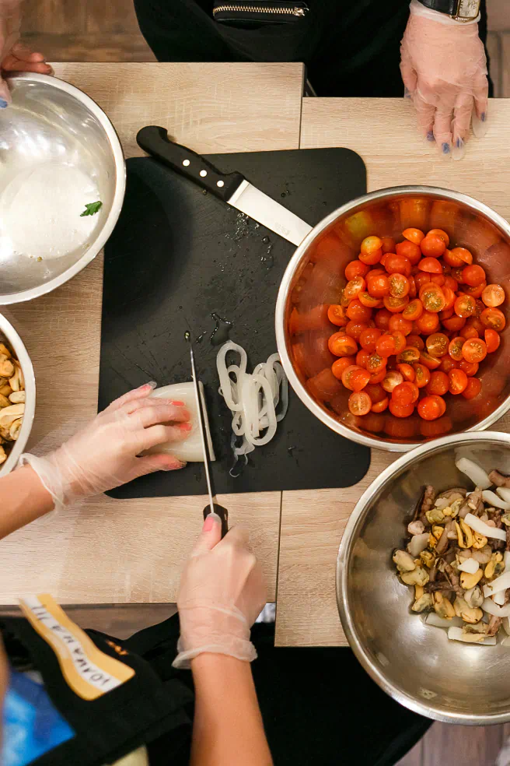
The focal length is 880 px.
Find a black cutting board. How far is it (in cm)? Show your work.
Pixel: (229, 282)
Edges: (208, 156), (232, 490)
Size in the image = sqrt((232 - 208)^2 + (490 - 156)^2) = 335 px
True size: about 37.3 cm
Distance from the camera = focal length * true size / size in the image = 880 * 37.3 / 335 = 98.0 cm
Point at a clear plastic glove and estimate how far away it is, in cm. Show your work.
Pixel: (113, 447)
Edges: (44, 486), (186, 408)
Size in the image = sqrt((186 - 44)^2 + (486 - 408)^2) = 162 px
True size: about 16.9 cm
Distance from the camera = focal length * true size / size in the image = 880 * 16.9 / 162 = 91.8 cm
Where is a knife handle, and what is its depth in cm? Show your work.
Pixel: (188, 163)
Edges: (137, 132), (234, 191)
Size in the image = sqrt((234 - 137)^2 + (191 - 132)^2) = 114 px
True size: about 12.5 cm
Distance from the camera = focal length * true size / size in the image = 880 * 12.5 / 114 = 96.5 cm
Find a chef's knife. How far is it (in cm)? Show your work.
Pixel: (207, 455)
Edges: (190, 346), (222, 536)
Size in the image = sqrt((222 - 190)^2 + (536 - 346)^2) = 193 px
True size: about 20.4 cm
Distance from the camera = focal length * true size / size in the image = 880 * 20.4 / 193 = 93.0 cm
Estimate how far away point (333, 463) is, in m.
0.944
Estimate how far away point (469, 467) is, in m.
0.865
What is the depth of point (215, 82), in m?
0.988
